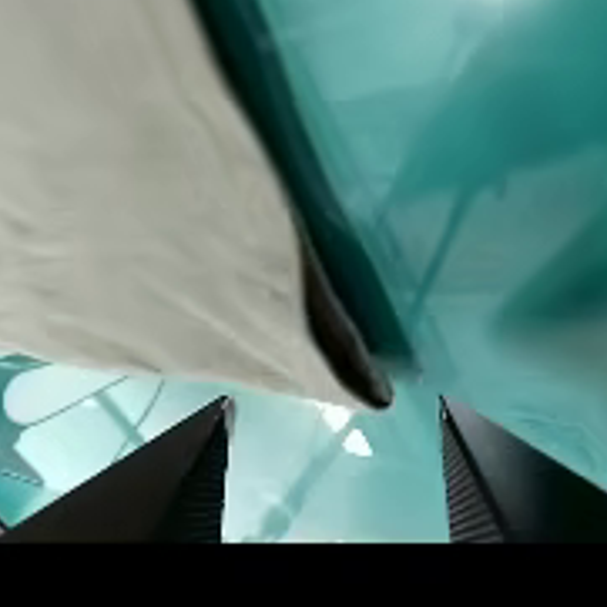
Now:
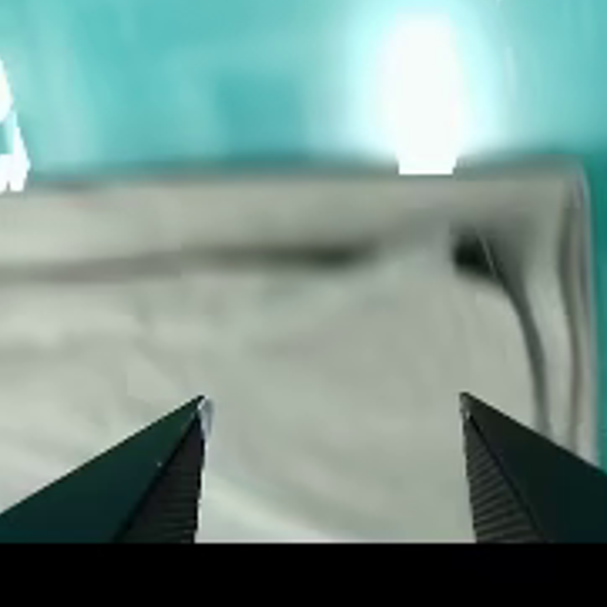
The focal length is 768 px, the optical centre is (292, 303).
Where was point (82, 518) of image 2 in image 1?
on the gripper
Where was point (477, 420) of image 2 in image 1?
on the gripper
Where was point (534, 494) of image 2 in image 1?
on the gripper
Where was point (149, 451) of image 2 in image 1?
on the gripper
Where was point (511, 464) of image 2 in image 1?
on the gripper
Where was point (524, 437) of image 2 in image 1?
on the gripper
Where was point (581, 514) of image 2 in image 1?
on the gripper
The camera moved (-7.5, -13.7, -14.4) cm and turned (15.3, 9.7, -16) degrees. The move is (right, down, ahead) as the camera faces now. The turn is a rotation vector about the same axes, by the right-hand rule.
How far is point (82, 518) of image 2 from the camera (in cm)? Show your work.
Same point in image 1: it moves with the camera, so can't triangulate
Depth ≈ 11.1 cm
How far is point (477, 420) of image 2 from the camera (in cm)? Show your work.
Same point in image 1: it moves with the camera, so can't triangulate
Depth ≈ 14.9 cm
